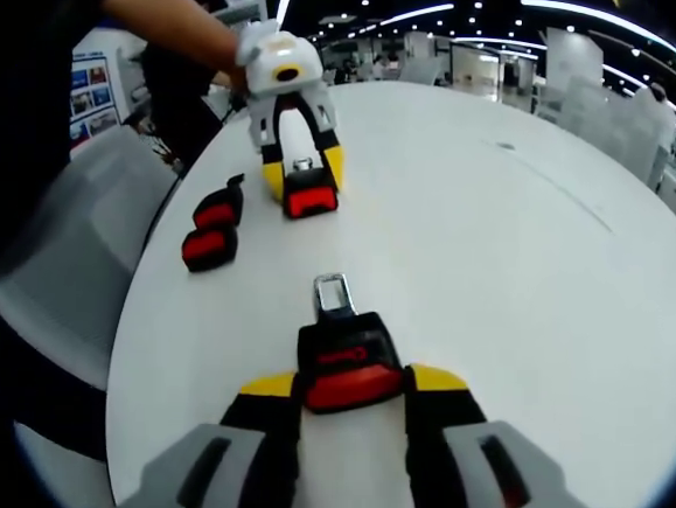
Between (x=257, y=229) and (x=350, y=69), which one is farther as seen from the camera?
(x=350, y=69)

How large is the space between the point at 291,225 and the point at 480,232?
0.582ft

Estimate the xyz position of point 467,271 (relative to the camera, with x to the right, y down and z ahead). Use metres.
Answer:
(0.097, 0.013, 0.166)

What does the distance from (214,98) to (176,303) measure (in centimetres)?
128.0

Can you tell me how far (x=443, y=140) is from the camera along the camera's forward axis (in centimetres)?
37.2

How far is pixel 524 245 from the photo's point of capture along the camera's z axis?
6.88 inches

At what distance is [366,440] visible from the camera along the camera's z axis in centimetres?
9.7

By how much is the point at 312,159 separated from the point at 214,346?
0.974ft

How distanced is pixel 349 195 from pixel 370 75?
5623 millimetres

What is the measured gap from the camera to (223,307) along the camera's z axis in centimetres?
17.2

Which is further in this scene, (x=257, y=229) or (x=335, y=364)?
(x=257, y=229)

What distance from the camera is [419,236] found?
20.0cm

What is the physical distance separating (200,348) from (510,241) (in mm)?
268

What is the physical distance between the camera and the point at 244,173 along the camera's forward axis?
36.3 cm

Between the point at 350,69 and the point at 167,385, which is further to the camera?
the point at 350,69

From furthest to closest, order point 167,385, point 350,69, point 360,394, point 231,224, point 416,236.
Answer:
point 350,69 > point 231,224 > point 416,236 > point 167,385 > point 360,394

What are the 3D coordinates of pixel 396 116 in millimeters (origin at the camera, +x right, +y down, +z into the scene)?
(141, -341, 528)

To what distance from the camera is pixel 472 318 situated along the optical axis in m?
0.138

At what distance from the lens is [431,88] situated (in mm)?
1038

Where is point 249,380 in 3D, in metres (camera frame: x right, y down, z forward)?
(-0.054, 0.076, 0.129)

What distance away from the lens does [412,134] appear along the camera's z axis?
0.403 m

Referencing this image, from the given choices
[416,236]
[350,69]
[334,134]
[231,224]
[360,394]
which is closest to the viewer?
[360,394]

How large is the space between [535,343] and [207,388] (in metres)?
0.215
